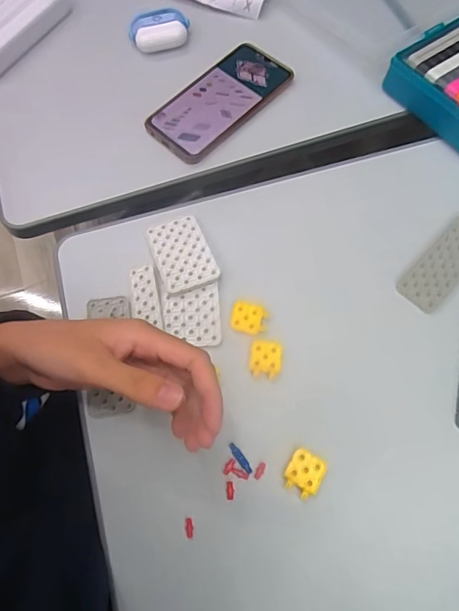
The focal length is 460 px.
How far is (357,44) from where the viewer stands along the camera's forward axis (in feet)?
1.651

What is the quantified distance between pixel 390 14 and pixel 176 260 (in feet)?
1.227

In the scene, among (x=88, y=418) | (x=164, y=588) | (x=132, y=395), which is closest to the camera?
(x=132, y=395)

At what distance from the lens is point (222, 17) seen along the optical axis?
0.510 metres

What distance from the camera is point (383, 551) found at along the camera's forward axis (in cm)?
35.3

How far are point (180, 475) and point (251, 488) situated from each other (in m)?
0.054

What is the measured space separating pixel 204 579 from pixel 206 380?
0.503 feet

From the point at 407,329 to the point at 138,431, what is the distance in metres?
0.239

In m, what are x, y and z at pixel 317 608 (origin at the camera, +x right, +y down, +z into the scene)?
(0.056, 0.199, 0.341)

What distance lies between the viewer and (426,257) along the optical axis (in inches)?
16.89

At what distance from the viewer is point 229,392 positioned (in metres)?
0.386

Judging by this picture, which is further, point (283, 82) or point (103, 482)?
point (283, 82)

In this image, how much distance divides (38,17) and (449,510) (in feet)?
2.044

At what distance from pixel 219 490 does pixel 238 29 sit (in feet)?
1.564

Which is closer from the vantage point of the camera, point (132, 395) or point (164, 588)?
point (132, 395)

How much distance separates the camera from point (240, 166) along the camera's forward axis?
46.0cm

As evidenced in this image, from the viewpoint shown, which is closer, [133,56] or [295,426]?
[295,426]

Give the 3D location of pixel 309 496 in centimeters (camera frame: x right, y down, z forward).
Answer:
(5.5, 13.6, 36.1)

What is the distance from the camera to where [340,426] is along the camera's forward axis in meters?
0.379

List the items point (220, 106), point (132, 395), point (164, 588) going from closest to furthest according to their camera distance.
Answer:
point (132, 395) < point (164, 588) < point (220, 106)

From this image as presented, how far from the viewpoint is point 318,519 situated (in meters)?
0.357

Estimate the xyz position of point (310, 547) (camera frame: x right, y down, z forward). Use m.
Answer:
(0.053, 0.166, 0.351)

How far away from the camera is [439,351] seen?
40.5 cm
